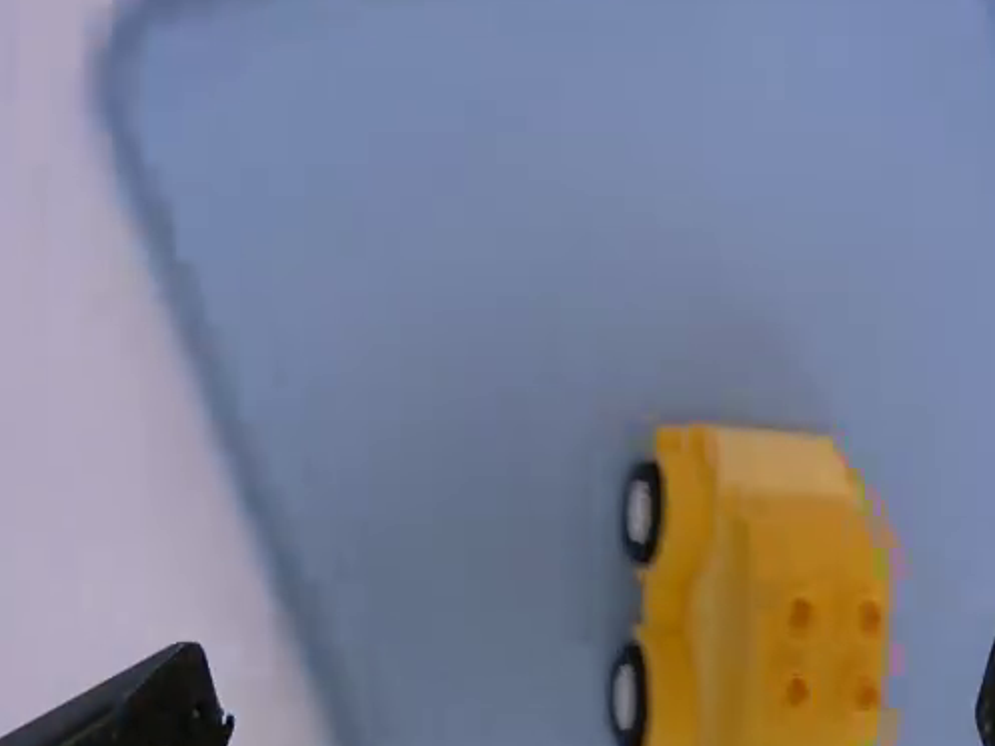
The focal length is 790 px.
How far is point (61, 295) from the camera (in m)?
0.193
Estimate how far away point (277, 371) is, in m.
0.202
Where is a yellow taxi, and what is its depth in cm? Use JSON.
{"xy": [753, 637], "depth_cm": 17.0}
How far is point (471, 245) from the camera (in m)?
0.216
